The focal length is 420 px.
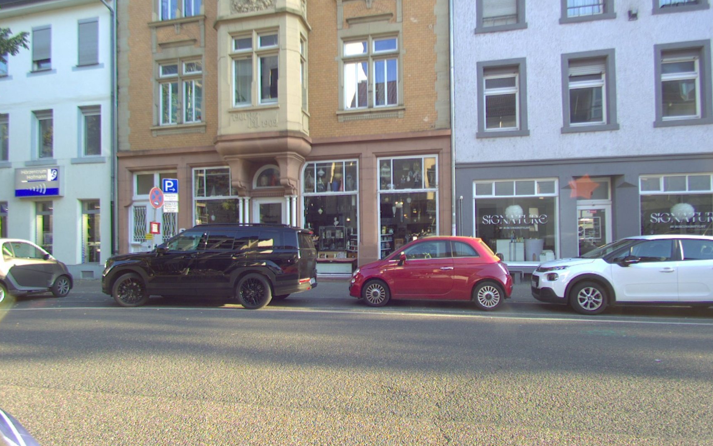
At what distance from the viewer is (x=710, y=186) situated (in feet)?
37.3

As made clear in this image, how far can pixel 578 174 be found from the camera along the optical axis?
11928 millimetres

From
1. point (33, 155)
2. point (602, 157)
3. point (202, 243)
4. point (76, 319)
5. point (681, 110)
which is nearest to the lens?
point (76, 319)

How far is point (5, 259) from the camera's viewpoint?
372 inches

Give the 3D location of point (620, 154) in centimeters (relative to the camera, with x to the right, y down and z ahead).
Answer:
(734, -183, 1176)

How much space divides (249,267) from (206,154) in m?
7.28

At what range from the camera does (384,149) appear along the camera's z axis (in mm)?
13017

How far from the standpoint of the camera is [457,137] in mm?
12599

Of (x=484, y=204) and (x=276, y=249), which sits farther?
(x=484, y=204)

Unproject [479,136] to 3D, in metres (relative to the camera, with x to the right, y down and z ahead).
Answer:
(3.63, -2.50, 12.43)

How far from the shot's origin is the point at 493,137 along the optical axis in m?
12.4

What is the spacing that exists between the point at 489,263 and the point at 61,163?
51.9 feet

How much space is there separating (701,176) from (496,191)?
5.45m

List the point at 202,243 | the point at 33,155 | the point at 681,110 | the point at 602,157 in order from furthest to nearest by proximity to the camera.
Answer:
the point at 33,155
the point at 681,110
the point at 602,157
the point at 202,243

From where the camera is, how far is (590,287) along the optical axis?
25.6 ft

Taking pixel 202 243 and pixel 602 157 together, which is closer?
pixel 202 243

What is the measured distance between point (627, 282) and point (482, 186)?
17.9ft

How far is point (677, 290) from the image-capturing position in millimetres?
7519

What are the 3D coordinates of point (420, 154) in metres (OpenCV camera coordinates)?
(1.97, -2.07, 12.91)

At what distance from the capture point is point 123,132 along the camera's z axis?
48.8 feet

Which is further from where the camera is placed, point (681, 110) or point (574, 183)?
point (681, 110)

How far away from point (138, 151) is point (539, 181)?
1335 centimetres

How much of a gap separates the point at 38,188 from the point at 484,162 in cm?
1603
